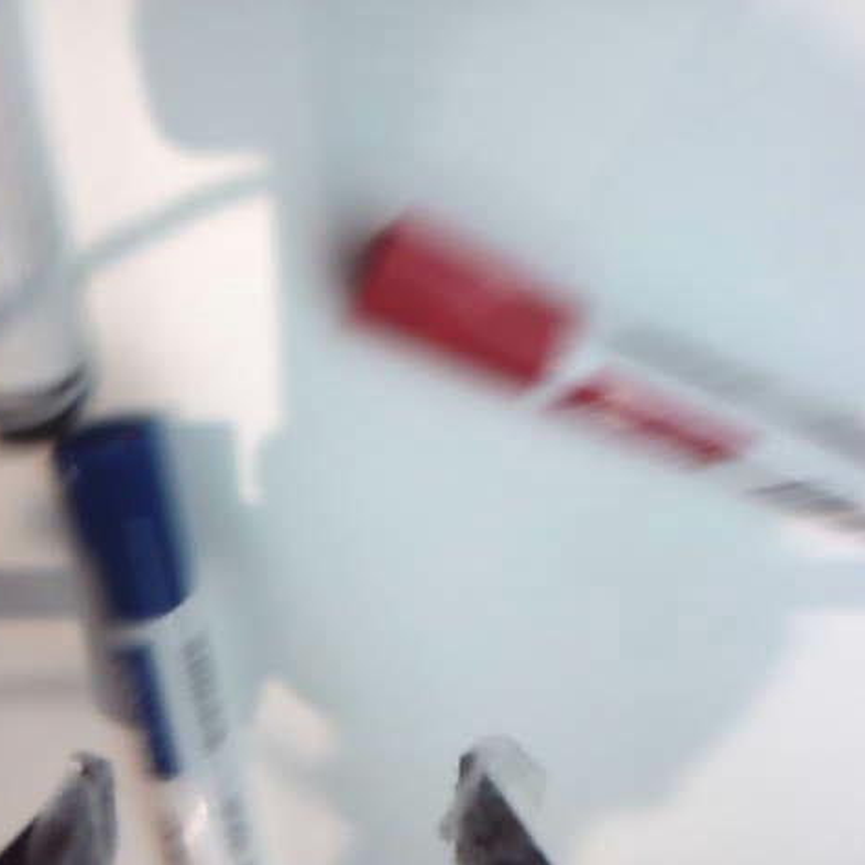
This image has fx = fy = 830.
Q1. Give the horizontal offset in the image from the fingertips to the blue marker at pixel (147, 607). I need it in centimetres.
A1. 3.0 left

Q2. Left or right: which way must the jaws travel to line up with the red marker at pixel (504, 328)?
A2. right

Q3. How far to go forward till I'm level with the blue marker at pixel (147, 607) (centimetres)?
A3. 4.5

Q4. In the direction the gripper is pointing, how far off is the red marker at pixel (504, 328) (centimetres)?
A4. 5.1

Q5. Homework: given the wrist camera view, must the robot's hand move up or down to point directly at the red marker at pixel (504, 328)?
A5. up

